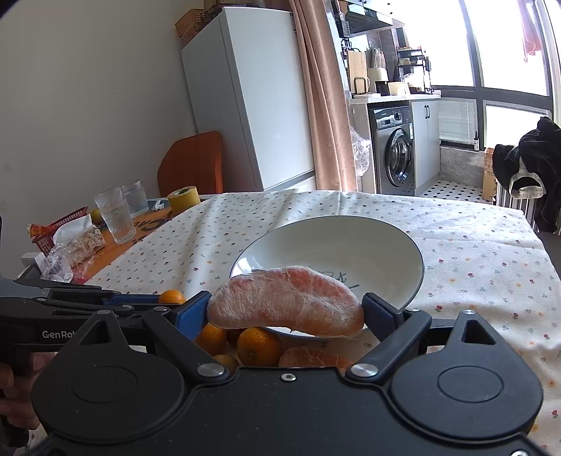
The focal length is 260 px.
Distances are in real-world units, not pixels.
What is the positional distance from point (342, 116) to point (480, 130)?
1816 millimetres

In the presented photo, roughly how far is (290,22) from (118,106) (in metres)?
0.974

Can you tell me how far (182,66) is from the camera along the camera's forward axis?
1.193 metres

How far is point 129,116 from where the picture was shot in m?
1.105

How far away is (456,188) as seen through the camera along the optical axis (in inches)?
85.32

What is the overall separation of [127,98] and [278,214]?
1217 millimetres

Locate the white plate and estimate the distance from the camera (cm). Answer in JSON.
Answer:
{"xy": [392, 246], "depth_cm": 29.0}

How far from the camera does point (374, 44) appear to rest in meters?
2.159

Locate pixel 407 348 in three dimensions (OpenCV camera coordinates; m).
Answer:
(0.035, 0.034, 0.065)

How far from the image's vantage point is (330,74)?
1.119 m

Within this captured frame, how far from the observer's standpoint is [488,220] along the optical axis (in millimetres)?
334

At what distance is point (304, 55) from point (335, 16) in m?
0.572

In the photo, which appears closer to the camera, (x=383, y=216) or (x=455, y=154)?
(x=383, y=216)

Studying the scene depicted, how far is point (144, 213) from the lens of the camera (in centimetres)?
70.1

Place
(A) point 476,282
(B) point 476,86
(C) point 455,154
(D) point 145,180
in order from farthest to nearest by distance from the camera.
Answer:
(C) point 455,154 → (B) point 476,86 → (D) point 145,180 → (A) point 476,282

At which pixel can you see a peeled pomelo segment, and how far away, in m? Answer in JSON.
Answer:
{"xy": [285, 302], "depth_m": 0.126}

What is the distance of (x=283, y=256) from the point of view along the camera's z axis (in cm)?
33.4

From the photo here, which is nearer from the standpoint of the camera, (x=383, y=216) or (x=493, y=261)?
(x=493, y=261)

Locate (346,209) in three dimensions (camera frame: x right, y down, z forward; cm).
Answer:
(10.5, -4.0, 46.0)
